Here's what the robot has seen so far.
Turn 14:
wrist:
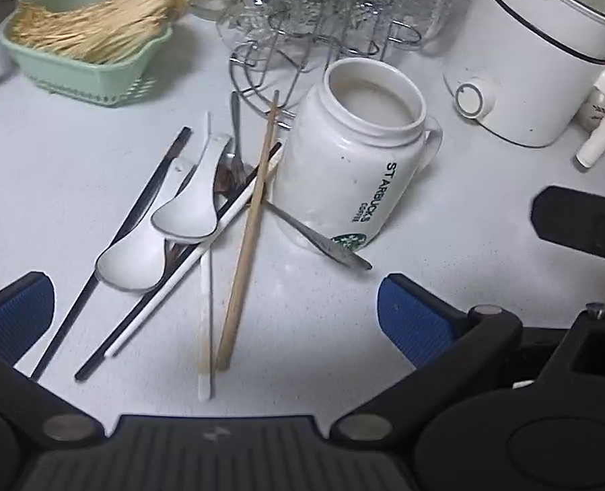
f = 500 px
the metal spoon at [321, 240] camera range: 34.0 cm
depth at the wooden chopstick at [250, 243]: 35.9 cm
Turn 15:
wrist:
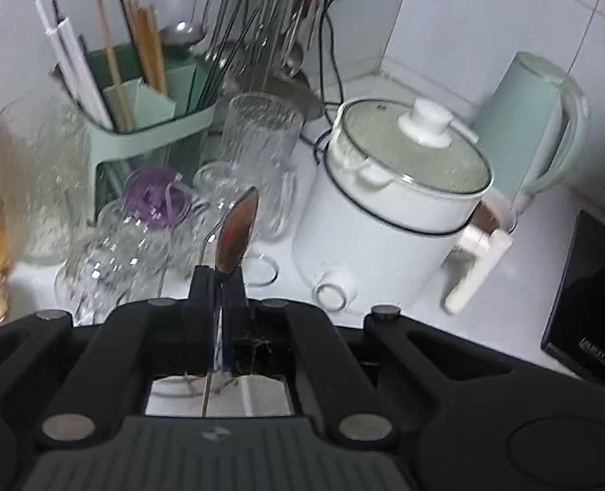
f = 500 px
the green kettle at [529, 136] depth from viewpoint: 71.8 cm
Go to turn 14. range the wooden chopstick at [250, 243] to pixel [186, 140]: 11.5 cm
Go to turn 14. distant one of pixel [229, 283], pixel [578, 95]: Pixel [578, 95]
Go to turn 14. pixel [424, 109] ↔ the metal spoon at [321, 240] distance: 10.9 cm
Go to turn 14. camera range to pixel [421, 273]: 39.3 cm
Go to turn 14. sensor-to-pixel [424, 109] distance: 30.8 cm
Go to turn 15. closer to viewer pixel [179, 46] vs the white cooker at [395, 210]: The white cooker at [395, 210]
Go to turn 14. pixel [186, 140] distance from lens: 40.7 cm
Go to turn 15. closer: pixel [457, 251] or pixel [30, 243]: Pixel [30, 243]
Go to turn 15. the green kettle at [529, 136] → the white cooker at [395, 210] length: 40.0 cm
